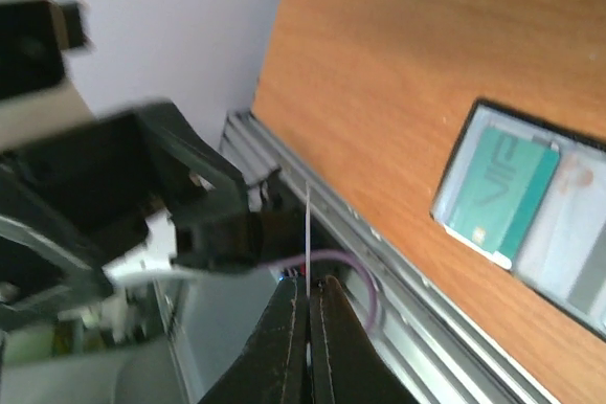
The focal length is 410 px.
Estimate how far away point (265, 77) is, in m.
0.637
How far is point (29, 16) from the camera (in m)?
0.163
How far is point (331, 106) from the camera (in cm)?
48.2
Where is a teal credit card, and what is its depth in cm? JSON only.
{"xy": [510, 171], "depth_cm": 27.8}
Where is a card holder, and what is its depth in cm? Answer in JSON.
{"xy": [540, 196], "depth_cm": 26.1}
